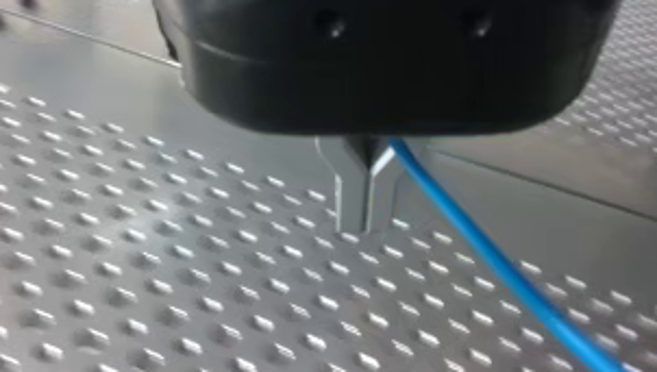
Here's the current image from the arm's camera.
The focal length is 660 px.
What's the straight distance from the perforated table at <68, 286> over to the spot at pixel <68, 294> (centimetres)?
The direct distance between the perforated table at <68, 286> and the spot at pixel <68, 294> works out to 0.4 cm.

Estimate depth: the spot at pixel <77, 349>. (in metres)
Looking through the camera, the spot at pixel <77, 349> is about 0.219 m away.

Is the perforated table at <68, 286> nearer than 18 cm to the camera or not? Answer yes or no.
No.

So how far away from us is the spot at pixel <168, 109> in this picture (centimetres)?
Looking through the camera, the spot at pixel <168, 109> is about 33.2 cm away.

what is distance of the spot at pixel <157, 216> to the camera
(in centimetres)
The spot at pixel <157, 216> lies at roughly 27.3 cm from the camera.

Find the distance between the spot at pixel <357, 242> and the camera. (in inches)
The spot at pixel <357, 242> lies at roughly 11.3 in from the camera.

